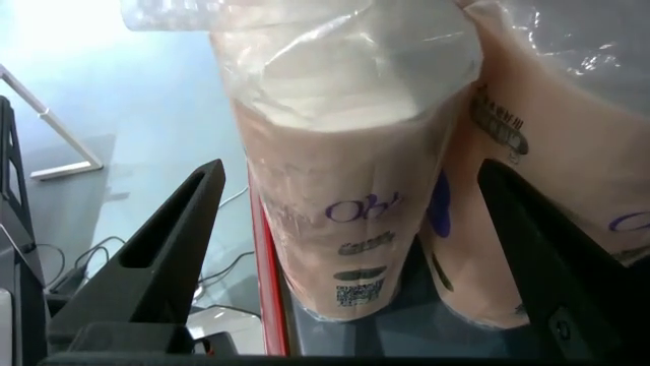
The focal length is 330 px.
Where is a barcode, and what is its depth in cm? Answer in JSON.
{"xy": [352, 295], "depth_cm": 18.6}
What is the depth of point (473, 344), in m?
0.215
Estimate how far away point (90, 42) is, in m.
2.213
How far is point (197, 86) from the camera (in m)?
1.811
